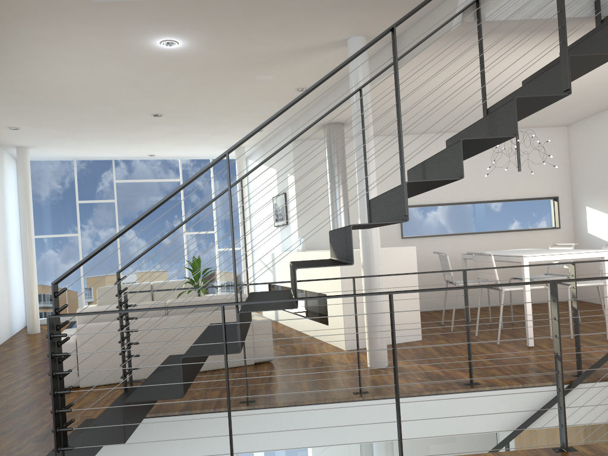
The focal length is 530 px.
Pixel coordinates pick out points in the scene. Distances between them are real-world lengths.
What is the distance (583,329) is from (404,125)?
2.81 meters

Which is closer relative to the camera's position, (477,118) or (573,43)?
(573,43)

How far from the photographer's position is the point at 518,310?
6.08 metres

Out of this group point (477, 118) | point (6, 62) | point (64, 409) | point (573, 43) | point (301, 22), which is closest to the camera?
point (64, 409)

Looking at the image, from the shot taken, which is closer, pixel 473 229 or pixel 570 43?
pixel 570 43

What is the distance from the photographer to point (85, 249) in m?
7.95

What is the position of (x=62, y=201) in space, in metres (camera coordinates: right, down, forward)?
(-3.60, -0.60, 7.86)

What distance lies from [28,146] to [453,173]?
244 inches

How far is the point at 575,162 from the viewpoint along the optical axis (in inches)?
257

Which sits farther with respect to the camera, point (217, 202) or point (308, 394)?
point (217, 202)

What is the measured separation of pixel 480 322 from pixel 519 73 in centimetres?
250

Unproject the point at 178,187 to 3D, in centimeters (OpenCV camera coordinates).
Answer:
(-52, -22, 216)

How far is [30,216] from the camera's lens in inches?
267

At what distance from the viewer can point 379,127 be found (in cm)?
599

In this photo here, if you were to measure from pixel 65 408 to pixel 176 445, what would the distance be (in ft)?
3.49

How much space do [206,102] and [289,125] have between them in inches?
58.4

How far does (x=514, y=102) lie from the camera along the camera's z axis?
7.37 ft

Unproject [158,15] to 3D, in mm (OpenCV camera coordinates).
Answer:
(-905, -1407, 3267)

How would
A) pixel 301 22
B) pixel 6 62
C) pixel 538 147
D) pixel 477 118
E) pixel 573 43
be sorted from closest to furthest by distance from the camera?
pixel 573 43
pixel 301 22
pixel 6 62
pixel 477 118
pixel 538 147

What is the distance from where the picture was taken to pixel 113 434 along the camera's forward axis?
2.26 meters

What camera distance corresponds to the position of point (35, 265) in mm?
6804

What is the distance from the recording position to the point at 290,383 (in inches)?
139

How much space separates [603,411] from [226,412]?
2273 mm
